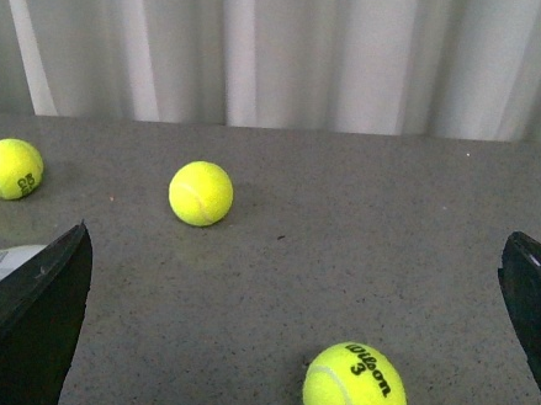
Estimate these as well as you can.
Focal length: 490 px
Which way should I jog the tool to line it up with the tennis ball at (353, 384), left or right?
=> right
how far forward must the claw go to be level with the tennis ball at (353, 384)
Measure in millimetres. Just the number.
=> 112
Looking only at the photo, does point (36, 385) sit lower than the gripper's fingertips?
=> yes
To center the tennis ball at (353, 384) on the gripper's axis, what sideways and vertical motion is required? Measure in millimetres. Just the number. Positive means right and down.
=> 58, 223
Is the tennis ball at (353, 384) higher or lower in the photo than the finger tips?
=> lower
